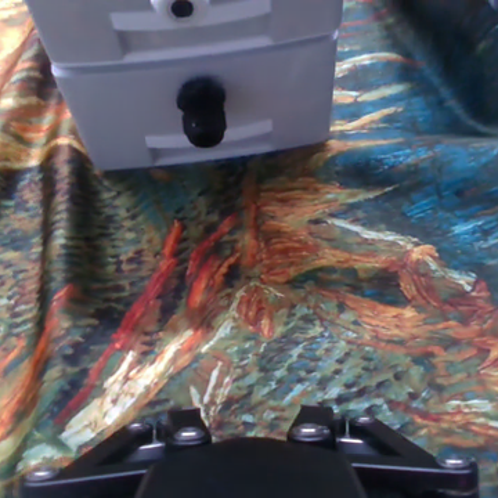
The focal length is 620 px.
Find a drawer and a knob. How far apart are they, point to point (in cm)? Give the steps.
Drawer: at (275, 78), depth: about 37.6 cm
Knob: at (198, 98), depth: about 35.6 cm
Difference across the image: about 4.8 cm
Depth difference = 37.6 - 35.6 = 2.0 cm
Straight-line distance = sqrt(difference across the image^2 + depth difference^2) = sqrt(4.8^2 + 2.0^2) = 5.2 cm
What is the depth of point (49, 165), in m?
0.430
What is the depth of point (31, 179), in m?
0.433
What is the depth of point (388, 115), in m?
0.450
